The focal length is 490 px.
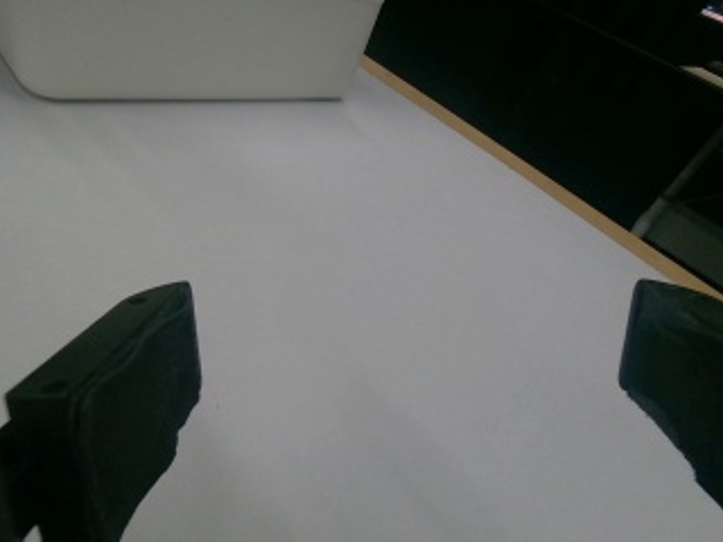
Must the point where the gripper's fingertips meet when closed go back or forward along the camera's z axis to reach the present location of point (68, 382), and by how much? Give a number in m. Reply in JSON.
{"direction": "back", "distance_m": 0.052}

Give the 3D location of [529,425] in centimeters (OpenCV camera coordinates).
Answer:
(8.0, 7.3, 23.1)

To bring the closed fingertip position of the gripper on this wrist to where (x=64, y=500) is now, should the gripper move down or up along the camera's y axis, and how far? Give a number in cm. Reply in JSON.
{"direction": "down", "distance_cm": 2.2}

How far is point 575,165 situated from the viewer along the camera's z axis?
1615mm

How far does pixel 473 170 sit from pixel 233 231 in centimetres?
25.2

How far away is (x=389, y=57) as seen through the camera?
61.60 inches

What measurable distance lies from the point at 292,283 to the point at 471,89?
1473 mm

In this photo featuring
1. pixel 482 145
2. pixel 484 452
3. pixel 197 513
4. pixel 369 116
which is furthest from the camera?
pixel 482 145

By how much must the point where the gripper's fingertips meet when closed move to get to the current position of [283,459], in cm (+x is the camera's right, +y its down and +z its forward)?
(-3.9, 6.2, 6.7)

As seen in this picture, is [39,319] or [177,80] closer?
[39,319]

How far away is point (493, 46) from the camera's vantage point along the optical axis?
1.461 meters

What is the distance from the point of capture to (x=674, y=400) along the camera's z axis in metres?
0.082

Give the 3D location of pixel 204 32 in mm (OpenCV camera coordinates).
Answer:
(-105, -160, 330)

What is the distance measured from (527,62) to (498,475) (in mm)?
1516

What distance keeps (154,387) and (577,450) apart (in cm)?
21.3

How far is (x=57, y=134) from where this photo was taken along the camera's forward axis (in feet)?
0.926

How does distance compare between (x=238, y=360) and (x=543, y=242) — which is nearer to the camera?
(x=238, y=360)

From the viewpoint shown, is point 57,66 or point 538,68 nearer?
point 57,66

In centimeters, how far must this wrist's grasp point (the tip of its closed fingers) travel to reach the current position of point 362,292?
15.3

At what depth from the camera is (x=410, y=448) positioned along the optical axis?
0.200m

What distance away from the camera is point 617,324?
0.324 m

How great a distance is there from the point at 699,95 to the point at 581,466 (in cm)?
103.9

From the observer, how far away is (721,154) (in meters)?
1.435

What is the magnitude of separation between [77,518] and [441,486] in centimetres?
15.6

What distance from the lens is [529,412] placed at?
238 mm

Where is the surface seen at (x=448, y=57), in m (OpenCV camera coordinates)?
(0.270, -0.662, 1.514)

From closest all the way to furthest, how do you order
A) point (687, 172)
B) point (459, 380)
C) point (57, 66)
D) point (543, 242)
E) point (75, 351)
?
point (75, 351), point (459, 380), point (57, 66), point (543, 242), point (687, 172)
